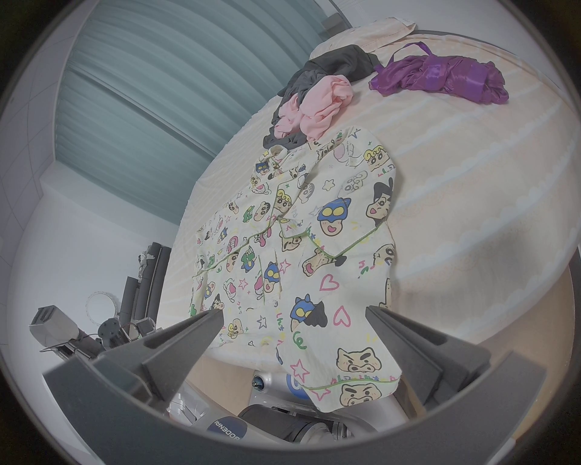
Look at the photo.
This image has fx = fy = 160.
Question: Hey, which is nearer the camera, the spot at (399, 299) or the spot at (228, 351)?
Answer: spot at (399, 299)

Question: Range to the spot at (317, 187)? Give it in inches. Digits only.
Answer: 10.2

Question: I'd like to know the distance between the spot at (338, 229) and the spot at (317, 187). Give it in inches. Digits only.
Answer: 3.8

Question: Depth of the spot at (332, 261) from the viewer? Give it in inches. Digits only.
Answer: 7.5

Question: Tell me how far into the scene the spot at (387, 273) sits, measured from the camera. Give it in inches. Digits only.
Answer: 5.2

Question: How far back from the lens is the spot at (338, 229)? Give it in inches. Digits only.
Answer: 7.7

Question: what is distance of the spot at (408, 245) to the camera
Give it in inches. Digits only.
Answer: 5.7

